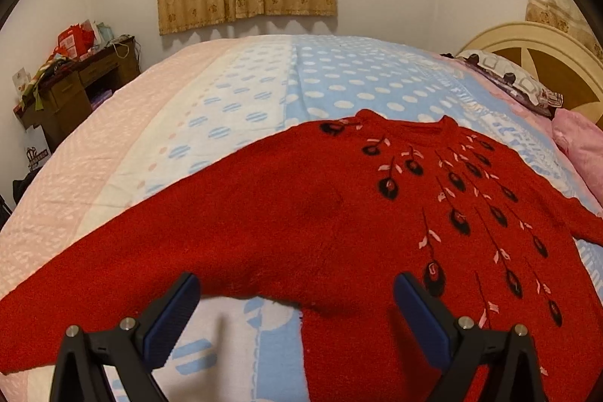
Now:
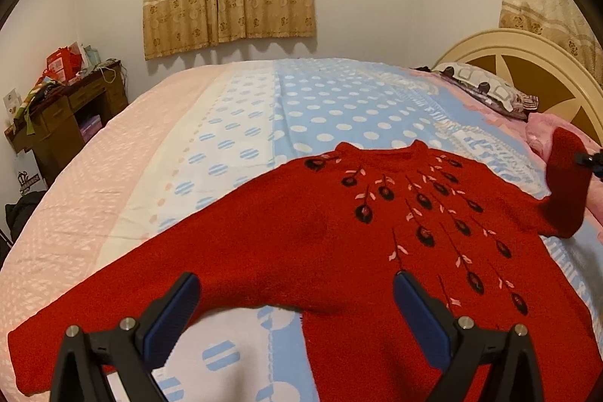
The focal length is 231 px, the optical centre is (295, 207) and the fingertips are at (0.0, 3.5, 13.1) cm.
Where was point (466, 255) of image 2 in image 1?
[504, 249]
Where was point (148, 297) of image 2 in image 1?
[119, 273]
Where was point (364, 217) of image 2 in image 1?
[388, 193]
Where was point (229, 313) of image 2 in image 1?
[208, 302]
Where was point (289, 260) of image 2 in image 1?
[290, 240]
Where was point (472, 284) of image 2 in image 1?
[511, 286]
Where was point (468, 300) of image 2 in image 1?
[506, 305]
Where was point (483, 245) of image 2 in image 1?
[521, 239]
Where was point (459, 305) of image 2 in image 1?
[497, 312]
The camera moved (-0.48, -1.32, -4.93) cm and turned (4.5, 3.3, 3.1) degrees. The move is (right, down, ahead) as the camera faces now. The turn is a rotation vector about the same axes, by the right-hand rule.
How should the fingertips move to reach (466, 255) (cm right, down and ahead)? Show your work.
Match in image 1: (504, 249)
Lens distortion: too large to triangulate
Estimated depth ≈ 20.3 cm
Right of the camera ≈ 19.2 cm
Down from the camera ≈ 5.3 cm
Offset = (right, down, depth) - fingertips = (19.2, 5.3, 20.3) - (0.0, 3.5, 13.1) = (19.2, 1.8, 7.2) cm
Is that point where the fingertips would close? no
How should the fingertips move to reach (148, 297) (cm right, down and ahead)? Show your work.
Match in image 1: (119, 273)
Lens distortion: too large to triangulate
Estimated depth ≈ 17.2 cm
Right of the camera ≈ -13.7 cm
Down from the camera ≈ 8.4 cm
Offset = (right, down, depth) - fingertips = (-13.7, 8.4, 17.2) - (0.0, 3.5, 13.1) = (-13.7, 4.9, 4.1) cm
Is that point where the fingertips would close? no
